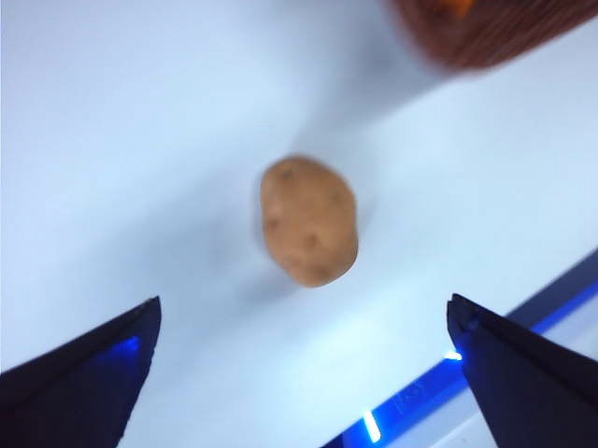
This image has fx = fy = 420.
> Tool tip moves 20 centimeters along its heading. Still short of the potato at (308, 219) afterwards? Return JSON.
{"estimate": false}
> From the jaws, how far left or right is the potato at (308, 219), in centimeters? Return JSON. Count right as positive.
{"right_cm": 0.2}
